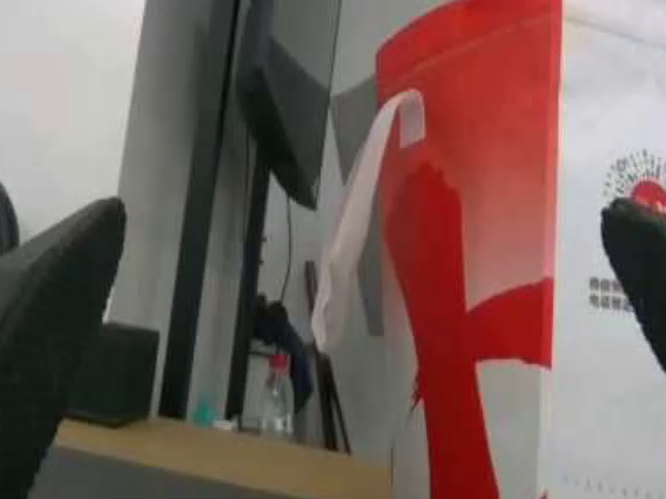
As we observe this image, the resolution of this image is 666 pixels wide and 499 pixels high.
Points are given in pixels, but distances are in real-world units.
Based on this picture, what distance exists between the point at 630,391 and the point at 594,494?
0.040m

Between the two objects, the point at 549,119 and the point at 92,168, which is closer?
the point at 549,119

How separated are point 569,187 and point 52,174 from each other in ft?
2.744

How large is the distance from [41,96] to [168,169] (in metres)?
0.251

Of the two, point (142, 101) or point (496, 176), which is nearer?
point (496, 176)

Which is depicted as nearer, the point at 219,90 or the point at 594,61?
the point at 594,61

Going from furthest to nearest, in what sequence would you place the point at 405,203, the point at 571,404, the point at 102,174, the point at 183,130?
the point at 183,130 > the point at 102,174 > the point at 405,203 > the point at 571,404

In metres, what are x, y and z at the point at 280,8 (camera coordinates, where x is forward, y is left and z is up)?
(0.849, 0.082, 0.275)

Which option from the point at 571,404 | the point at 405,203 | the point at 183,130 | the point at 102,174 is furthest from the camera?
the point at 183,130

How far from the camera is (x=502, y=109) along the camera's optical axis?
0.298 m

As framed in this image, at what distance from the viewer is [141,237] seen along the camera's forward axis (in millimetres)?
999

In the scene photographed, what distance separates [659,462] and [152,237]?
91.8 cm

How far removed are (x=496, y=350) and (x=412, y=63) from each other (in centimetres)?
13.8

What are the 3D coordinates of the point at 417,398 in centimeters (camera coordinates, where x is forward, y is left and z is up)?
(32.3, -4.6, -6.2)

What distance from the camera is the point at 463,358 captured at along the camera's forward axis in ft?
0.989

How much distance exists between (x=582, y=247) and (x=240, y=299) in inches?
47.96

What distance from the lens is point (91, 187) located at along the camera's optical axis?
881 millimetres

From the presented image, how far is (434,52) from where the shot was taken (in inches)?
13.04

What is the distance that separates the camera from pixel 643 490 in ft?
0.901

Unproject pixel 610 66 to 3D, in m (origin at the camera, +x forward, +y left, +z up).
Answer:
(0.289, -0.140, 0.070)

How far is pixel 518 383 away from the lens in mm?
281

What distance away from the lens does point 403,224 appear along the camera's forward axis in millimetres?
344

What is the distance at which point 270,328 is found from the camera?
186.3 centimetres
